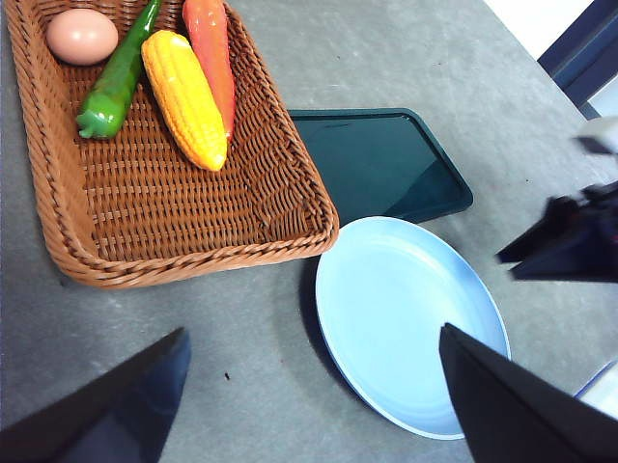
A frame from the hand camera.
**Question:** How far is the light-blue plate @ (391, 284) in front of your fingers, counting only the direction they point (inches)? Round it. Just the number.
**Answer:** 11

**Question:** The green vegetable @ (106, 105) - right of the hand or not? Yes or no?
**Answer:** no

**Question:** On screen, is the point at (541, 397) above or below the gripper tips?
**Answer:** below

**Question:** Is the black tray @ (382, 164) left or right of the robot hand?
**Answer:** right

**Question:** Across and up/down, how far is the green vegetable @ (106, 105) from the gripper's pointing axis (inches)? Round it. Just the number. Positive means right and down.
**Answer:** (-6, -2)

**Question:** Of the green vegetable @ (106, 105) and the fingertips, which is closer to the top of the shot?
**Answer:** the green vegetable @ (106, 105)

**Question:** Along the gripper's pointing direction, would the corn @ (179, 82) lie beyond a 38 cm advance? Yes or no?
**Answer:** no

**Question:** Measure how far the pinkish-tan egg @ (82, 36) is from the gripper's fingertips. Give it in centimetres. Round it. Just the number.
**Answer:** 36

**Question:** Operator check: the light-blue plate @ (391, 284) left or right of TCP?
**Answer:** right

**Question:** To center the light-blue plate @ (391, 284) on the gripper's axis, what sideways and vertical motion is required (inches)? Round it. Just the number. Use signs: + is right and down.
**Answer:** (3, 5)

